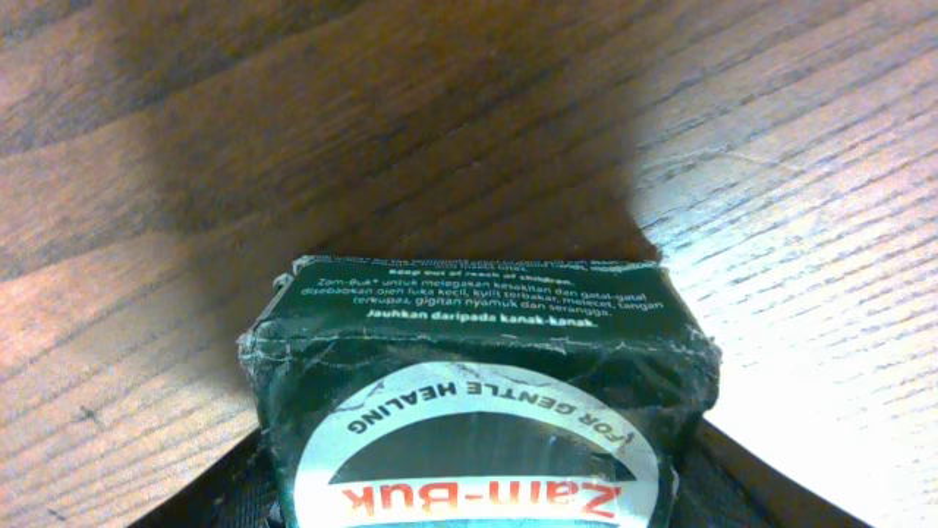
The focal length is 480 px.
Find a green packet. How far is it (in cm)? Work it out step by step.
Location: (487, 390)
Edge pixels: (254, 391), (715, 391)
Apparent size = 715 - 254 = 461 px
True size ~ 6.1 cm
Distance from the camera = focal length * true size / apparent size = 480 * 6.1 / 461 = 6.4 cm
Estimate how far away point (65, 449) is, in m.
0.10
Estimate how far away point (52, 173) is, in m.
0.08
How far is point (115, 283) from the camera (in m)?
0.09
